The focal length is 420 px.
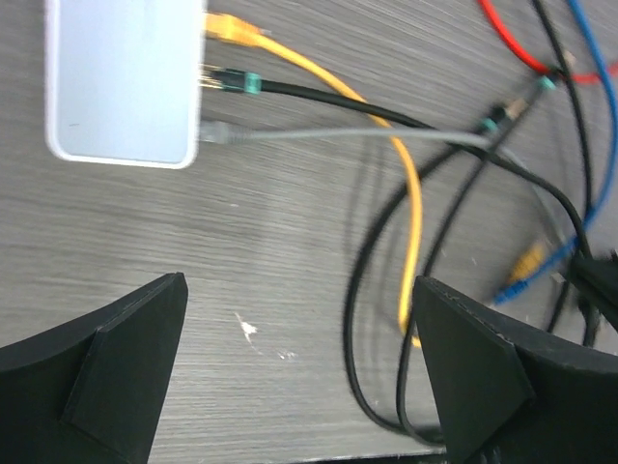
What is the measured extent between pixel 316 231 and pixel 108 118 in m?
0.144

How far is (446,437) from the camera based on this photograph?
0.116 meters

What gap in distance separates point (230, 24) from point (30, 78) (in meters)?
0.107

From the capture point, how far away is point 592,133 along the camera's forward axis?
38.8 centimetres

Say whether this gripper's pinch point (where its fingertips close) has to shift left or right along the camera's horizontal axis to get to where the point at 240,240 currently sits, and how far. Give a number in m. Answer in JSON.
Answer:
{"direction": "left", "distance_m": 0.039}

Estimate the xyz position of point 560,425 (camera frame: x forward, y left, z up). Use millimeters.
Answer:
(65, -39, -30)

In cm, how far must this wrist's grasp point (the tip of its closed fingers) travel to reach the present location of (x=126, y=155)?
12.3

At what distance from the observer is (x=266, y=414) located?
0.960 feet

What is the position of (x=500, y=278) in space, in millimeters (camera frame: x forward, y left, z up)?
(367, -168, -41)

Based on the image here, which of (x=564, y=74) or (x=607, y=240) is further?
(x=607, y=240)

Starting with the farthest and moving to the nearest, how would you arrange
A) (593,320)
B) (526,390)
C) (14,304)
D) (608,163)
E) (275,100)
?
(593,320)
(608,163)
(275,100)
(14,304)
(526,390)

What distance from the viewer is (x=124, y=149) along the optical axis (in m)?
0.211

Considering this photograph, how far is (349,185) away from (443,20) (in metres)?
0.141

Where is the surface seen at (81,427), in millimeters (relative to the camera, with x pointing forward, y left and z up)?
(80, 44, -38)

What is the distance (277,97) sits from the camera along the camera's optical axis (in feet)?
0.860

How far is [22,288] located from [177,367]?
0.099 meters

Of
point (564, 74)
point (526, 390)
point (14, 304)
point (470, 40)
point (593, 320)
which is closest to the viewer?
point (526, 390)

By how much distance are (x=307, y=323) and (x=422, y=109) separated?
0.580 feet

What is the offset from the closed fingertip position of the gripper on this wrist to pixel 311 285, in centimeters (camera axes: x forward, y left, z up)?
(14.3, -0.6, -1.9)

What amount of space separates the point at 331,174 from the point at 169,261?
0.394ft

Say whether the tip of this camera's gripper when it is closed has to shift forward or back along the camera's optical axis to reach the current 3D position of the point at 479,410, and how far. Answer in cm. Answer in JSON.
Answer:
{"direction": "back", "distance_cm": 5.5}

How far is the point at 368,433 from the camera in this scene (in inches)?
13.09

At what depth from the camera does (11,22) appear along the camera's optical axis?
202mm

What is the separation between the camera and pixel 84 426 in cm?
8.1

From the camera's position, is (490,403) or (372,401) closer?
(490,403)

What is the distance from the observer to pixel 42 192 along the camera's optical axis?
0.218m

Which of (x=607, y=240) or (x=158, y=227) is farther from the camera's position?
(x=607, y=240)
